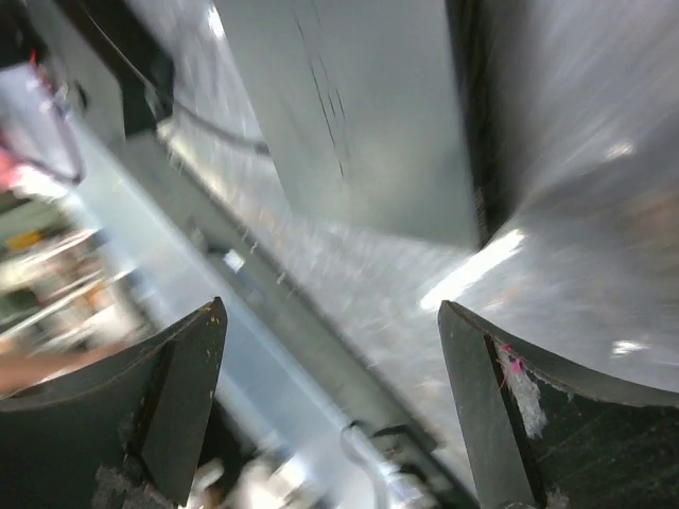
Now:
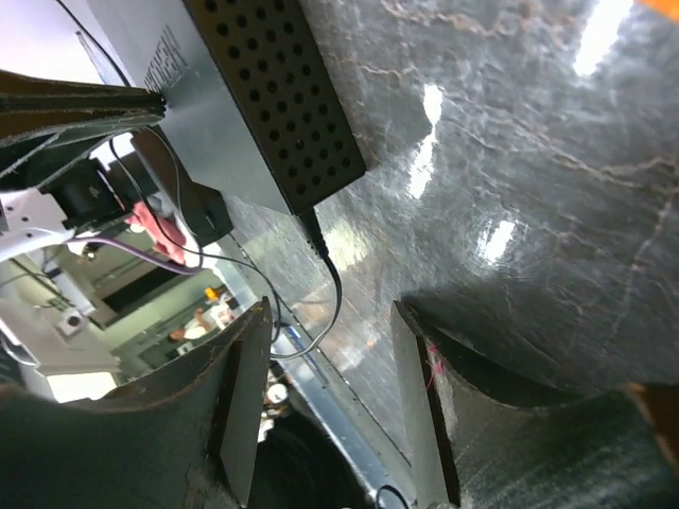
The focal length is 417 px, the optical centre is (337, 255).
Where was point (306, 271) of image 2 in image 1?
hidden
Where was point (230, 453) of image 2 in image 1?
on the gripper
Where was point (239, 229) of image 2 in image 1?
[190, 119]
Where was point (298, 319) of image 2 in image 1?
[260, 240]
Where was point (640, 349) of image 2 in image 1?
out of view
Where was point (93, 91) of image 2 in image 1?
moved
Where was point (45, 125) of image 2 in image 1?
out of view
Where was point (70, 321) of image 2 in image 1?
out of view
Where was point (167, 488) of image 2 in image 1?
on the gripper
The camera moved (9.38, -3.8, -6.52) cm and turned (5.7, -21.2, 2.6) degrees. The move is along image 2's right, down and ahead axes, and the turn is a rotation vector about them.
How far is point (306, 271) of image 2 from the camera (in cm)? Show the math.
Match in image 1: hidden, so can't triangulate
Depth by eye ≈ 24.7 cm
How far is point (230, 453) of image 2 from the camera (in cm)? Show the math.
Match in image 1: it moves with the camera, so can't triangulate
Depth by eye ≈ 8.7 cm
